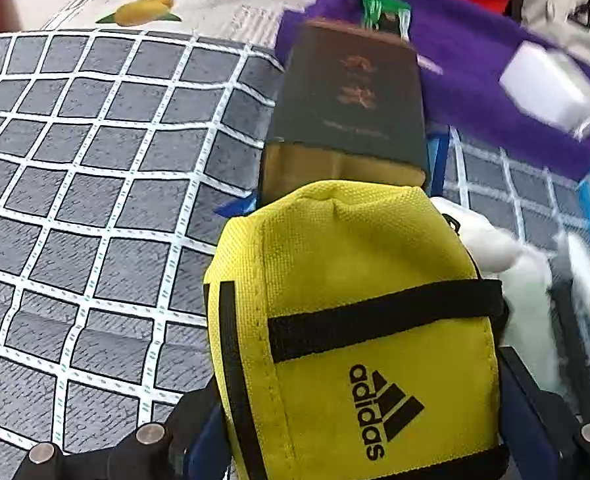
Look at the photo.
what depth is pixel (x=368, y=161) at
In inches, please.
Maybe 7.0 inches.
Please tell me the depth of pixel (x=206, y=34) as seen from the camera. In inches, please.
12.4 inches.
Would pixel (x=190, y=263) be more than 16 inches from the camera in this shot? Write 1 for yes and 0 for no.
0
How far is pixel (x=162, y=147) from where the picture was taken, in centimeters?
About 23.5 centimeters from the camera.
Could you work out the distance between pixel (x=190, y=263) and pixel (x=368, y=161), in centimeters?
9.9 centimeters
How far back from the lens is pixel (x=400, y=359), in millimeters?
The camera is 94 millimeters from pixel (x=400, y=359).
